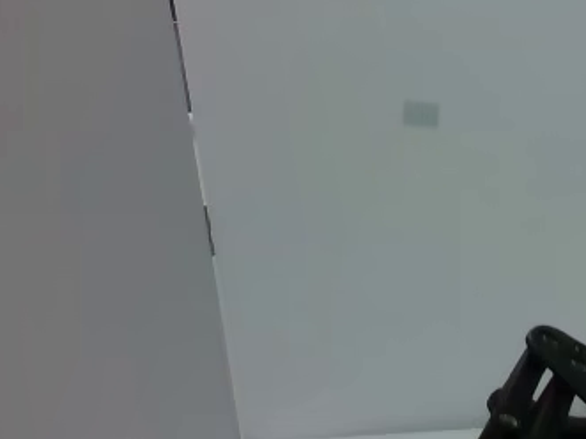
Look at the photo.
lens-to-point column 427, row 184 distance: 902 mm
lens-to-point column 236, row 6 distance: 937 mm
point column 68, row 161 depth from viewpoint: 771 mm
range point column 427, row 184 to point column 39, row 216: 329 mm
farther from viewpoint point column 289, row 365 vs point column 18, row 243: point column 289, row 365
